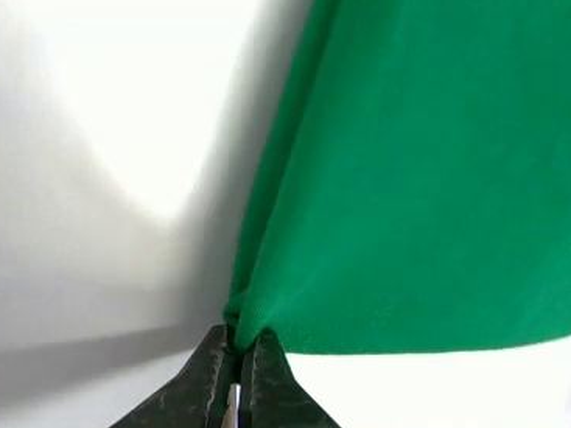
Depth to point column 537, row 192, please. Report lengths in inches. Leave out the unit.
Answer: 7.2
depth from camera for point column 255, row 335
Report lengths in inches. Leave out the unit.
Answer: 5.4
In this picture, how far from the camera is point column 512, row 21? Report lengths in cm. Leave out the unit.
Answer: 14.6
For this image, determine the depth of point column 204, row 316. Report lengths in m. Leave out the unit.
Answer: 0.146
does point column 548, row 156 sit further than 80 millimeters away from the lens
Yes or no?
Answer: yes
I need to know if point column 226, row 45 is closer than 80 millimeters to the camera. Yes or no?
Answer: no
